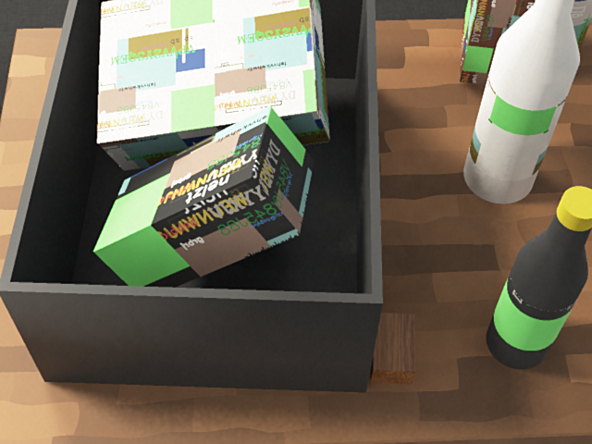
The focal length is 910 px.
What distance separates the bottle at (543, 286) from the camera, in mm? 745
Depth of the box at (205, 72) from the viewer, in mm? 828
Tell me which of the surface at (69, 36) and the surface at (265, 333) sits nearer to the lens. surface at (265, 333)
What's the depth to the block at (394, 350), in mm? 841
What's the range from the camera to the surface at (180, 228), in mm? 750
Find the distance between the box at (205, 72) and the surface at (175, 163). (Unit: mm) 89
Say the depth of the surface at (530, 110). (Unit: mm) 846
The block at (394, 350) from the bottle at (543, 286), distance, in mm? 161
